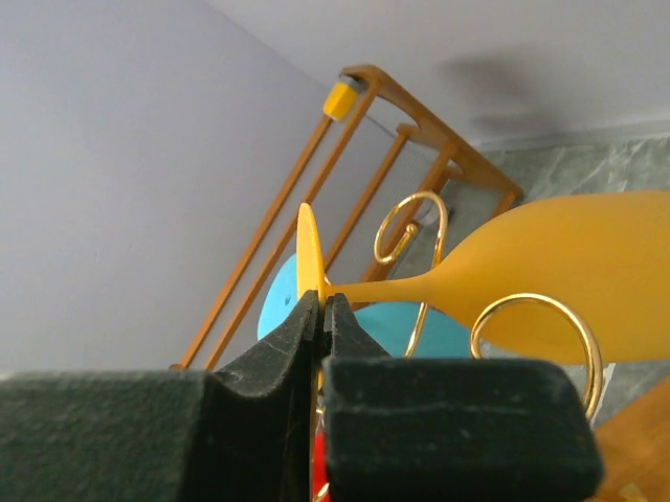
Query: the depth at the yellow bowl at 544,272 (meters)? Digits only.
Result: 0.161
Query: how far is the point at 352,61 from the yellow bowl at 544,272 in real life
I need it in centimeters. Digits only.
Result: 60.9
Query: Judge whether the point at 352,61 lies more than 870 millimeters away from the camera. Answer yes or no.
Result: No
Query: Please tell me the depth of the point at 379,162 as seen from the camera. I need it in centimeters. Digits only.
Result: 88.1
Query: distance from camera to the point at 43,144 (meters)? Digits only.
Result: 0.603
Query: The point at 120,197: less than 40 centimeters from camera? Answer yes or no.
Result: No
